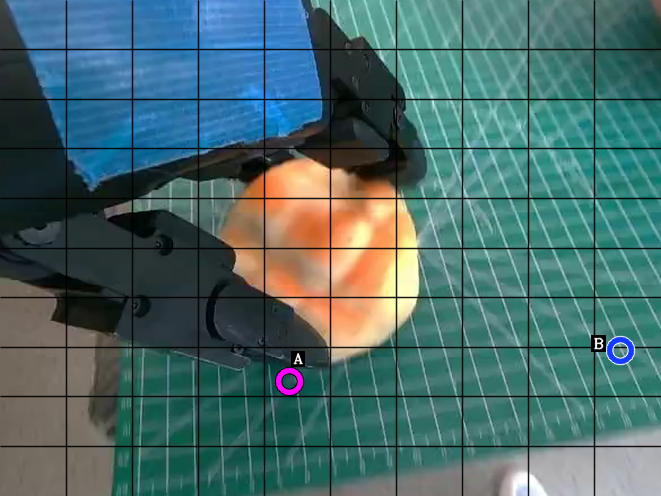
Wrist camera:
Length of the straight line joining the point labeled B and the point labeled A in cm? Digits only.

12.8

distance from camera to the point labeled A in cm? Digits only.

16.5

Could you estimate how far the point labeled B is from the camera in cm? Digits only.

16.8

